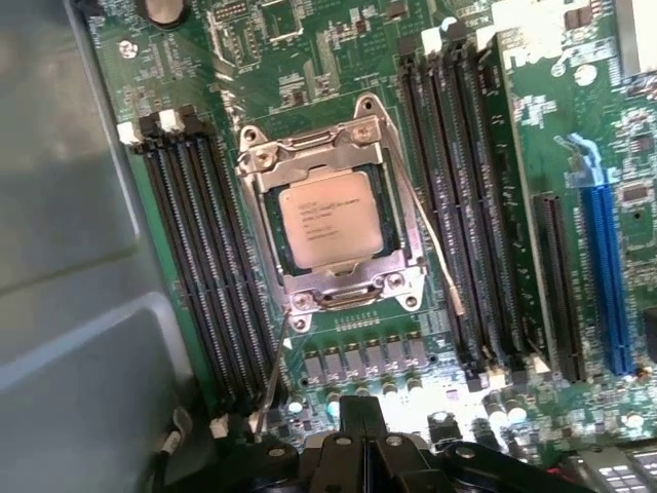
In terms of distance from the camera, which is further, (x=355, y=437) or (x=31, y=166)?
(x=31, y=166)

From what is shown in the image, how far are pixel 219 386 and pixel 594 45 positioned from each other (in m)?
0.240

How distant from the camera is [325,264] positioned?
0.193m

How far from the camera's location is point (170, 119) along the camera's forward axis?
0.176 m

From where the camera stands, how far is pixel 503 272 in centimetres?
18.9

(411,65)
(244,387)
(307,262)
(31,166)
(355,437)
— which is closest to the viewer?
(355,437)

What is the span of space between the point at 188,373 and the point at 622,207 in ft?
0.755

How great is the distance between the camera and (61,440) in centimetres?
13.3

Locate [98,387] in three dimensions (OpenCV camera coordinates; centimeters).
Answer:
(-8.9, 5.3, 15.5)

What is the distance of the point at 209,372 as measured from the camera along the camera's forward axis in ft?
0.698

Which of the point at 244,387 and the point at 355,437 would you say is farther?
the point at 244,387

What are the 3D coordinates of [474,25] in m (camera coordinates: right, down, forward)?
(0.064, -0.099, 0.175)

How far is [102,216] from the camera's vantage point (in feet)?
0.579

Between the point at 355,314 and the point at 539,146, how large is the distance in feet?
0.381

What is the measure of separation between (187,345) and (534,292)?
17.1 centimetres

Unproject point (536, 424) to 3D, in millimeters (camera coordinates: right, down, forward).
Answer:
(107, 89, 206)

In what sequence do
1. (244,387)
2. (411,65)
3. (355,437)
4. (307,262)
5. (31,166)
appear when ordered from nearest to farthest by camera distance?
(355,437), (31,166), (411,65), (307,262), (244,387)

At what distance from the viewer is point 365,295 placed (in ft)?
0.644

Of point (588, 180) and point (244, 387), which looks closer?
point (588, 180)

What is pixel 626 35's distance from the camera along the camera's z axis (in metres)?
0.165

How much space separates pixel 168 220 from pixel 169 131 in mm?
43

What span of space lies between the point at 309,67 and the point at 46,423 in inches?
6.76

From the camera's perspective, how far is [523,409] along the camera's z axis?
0.648 ft
